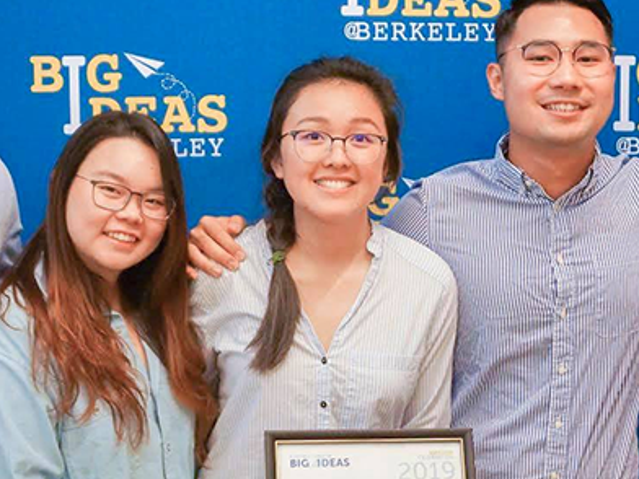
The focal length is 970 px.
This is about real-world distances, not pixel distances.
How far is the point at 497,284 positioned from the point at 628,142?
84cm

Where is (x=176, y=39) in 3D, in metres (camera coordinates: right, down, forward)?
(-0.37, -0.52, 2.54)

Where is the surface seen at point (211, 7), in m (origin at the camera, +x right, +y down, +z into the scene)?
(-0.28, -0.60, 2.53)

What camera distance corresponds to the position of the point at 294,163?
75.4 inches

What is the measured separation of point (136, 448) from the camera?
178cm

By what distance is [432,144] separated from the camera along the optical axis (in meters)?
2.62

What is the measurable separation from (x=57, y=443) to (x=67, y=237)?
39 cm

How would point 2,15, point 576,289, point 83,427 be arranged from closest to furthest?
point 83,427 < point 576,289 < point 2,15

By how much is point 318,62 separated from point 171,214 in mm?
440

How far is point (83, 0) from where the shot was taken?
2517mm

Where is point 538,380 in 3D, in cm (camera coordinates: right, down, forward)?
(47, 30, 206)

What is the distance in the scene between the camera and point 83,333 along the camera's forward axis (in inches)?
69.5

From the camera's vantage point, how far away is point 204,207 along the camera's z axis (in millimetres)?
2616

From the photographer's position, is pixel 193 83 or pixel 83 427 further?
pixel 193 83

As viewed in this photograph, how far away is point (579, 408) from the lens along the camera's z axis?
2043 millimetres

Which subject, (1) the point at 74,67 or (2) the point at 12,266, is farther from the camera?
(1) the point at 74,67

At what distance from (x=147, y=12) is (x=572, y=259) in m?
1.26

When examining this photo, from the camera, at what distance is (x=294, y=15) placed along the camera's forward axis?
100 inches

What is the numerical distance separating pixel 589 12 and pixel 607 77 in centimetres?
16

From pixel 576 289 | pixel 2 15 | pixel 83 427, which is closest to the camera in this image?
pixel 83 427

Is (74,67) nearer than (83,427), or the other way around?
(83,427)

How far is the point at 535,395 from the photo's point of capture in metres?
2.05

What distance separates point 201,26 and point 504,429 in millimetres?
1284
